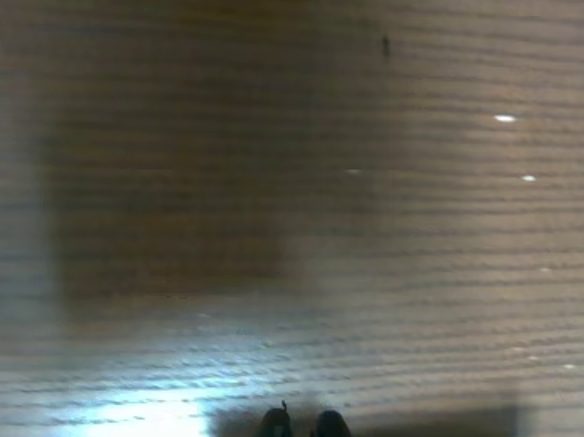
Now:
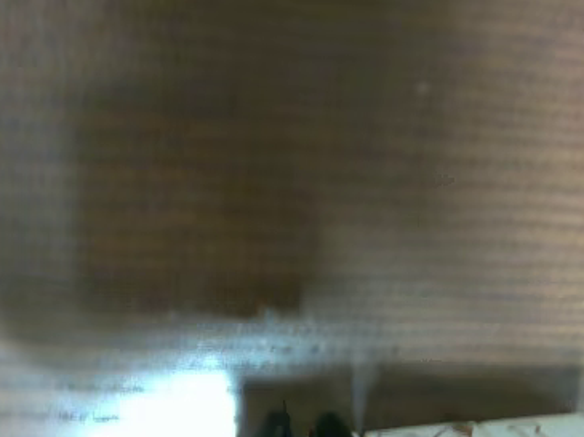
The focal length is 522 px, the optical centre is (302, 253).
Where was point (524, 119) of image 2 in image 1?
[445, 193]
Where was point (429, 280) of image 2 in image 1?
[372, 340]
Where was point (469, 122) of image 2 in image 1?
[397, 199]
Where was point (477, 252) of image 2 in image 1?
[413, 311]
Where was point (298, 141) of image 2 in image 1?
[245, 226]
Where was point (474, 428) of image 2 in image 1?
out of view
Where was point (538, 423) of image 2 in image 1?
out of view
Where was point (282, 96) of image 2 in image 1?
[229, 189]
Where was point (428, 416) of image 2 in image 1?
out of view
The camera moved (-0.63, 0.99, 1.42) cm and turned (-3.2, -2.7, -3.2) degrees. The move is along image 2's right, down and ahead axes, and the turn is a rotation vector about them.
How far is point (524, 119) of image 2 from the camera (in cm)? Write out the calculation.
In image 1: (445, 193)
Lens distortion: small
Without the rotation = (445, 193) rotated by (3.2, 2.7, 3.2) degrees = (477, 171)
Parallax in y = 171 − 119 = 52 px
Pixels from centre = 171 − 253 = -82 px
Depth = (focal length × move down − pixels from centre × move ahead) ÷ parallax = (522 × 0.99 − (-82) × 1.42) ÷ 52 = (516.78 − (-116.44)) ÷ 52 = 633.22 ÷ 52 = 12.2 cm
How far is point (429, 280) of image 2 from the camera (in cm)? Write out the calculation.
In image 1: (372, 340)
Lens distortion: small
Without the rotation = (372, 340) rotated by (3.2, 2.7, 3.2) degrees = (392, 315)
Parallax in x = 392 − 429 = -37 px
Pixels from centre = 392 − 302 = 90 px
Depth = (focal length × move right − pixels from centre × move ahead) ÷ parallax = (522 × (-0.63) − 90 × 1.42) ÷ (-37) = (-328.86 − 127.8) ÷ (-37) = -456.66 ÷ (-37) = 12.3 cm
